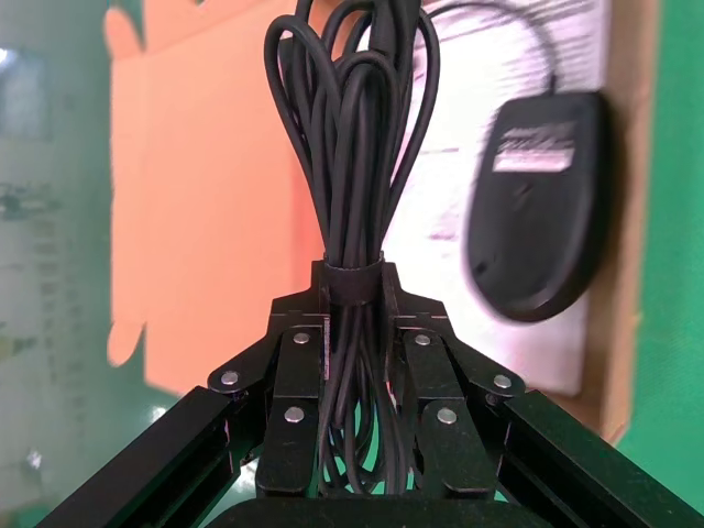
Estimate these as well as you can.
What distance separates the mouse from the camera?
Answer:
0.215 m
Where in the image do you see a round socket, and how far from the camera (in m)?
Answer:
not in view
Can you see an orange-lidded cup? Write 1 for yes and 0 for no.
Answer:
0
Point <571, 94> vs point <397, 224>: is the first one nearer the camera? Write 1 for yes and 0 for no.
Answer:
1
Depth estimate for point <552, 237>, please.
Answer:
0.209 m
